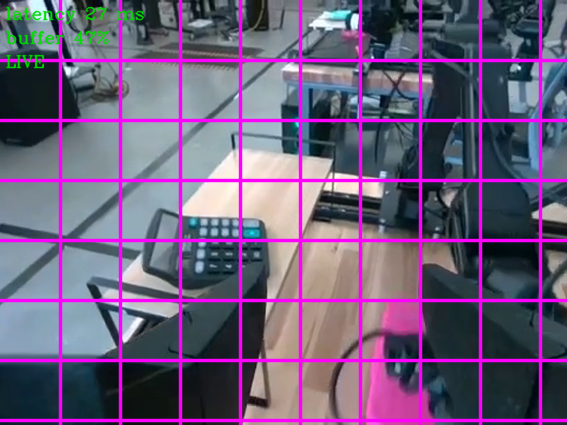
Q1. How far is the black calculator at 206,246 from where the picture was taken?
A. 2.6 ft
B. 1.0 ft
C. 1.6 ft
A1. C. 1.6 ft

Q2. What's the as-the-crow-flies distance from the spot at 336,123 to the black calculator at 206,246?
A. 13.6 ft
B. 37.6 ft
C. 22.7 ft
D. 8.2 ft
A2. D. 8.2 ft

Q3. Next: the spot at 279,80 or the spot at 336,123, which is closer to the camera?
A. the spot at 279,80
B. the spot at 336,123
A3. B. the spot at 336,123

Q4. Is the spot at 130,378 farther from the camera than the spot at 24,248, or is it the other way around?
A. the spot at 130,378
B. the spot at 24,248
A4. B. the spot at 24,248

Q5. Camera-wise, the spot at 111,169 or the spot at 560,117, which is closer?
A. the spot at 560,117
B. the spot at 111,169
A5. A. the spot at 560,117

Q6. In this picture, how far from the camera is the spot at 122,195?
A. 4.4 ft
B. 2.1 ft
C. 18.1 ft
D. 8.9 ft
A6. D. 8.9 ft

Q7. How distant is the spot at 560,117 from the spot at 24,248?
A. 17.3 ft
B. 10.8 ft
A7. B. 10.8 ft

